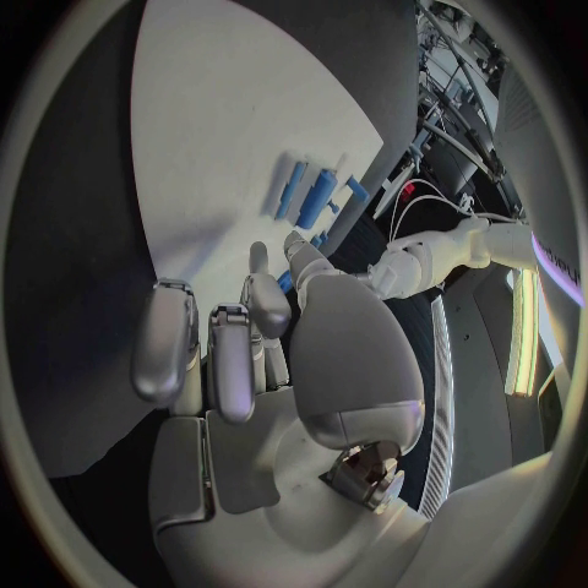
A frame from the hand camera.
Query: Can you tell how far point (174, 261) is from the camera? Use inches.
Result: It's 4.2 in away.
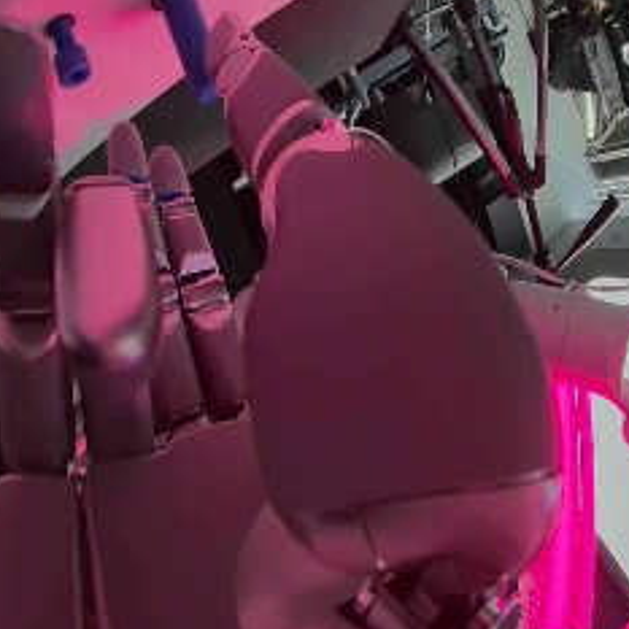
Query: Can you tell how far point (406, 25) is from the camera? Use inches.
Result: It's 20.0 in away.
